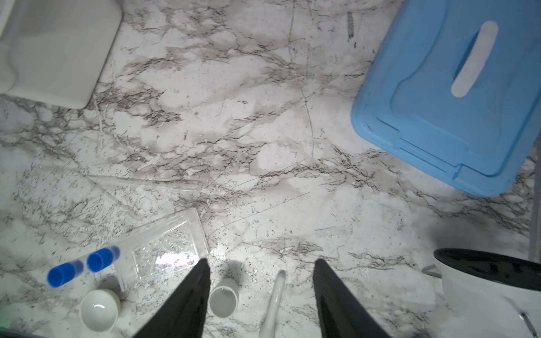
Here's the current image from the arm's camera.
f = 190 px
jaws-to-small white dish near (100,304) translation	left by 26.6 centimeters, down by 25.2 centimeters, forward by 12.2 centimeters
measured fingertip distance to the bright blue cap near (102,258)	14.7 centimeters
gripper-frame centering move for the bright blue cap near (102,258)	left by 13.0 centimeters, down by 4.9 centimeters
